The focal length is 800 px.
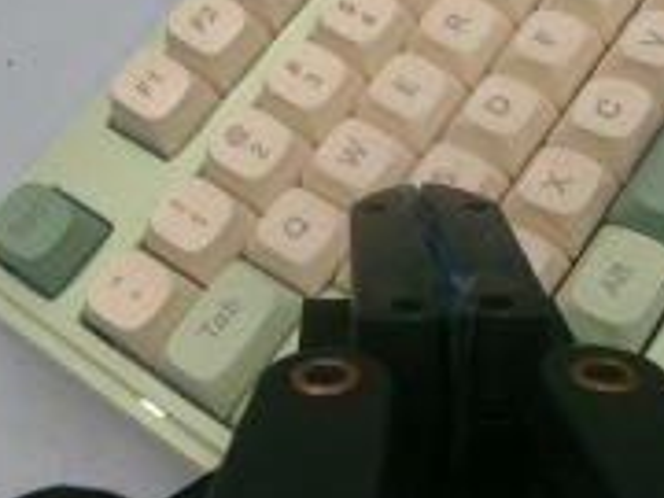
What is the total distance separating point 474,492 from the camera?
0.086 m

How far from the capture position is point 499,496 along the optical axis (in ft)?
0.284

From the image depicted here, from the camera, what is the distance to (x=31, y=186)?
16.6 centimetres

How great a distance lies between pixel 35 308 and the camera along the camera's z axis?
165 millimetres

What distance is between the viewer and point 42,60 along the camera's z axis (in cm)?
24.2

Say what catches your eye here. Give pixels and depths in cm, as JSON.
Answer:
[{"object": "keys", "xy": [407, 101], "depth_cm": 16.4}]

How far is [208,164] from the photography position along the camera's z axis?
0.544 ft

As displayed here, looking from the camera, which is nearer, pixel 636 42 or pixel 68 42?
pixel 636 42

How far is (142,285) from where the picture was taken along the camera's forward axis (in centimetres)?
15.4

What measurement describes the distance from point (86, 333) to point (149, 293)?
1.8 centimetres

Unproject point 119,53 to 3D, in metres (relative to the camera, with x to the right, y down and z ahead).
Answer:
(-0.060, -0.055, 0.236)

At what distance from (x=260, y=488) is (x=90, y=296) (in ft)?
0.329

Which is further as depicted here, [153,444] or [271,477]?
[153,444]

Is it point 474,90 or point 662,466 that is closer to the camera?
point 662,466

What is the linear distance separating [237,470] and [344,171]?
0.330 ft

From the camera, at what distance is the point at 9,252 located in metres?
0.161

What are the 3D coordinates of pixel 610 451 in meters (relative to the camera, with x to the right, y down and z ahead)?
(0.024, 0.017, 0.066)
